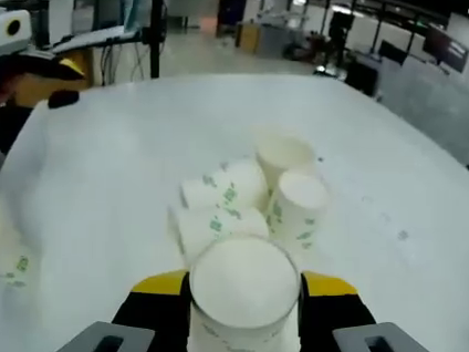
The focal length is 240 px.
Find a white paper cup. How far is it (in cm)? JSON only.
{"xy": [300, 199], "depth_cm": 20.8}
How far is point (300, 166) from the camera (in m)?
0.246
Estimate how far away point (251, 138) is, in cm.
43.9
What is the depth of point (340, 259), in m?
0.249
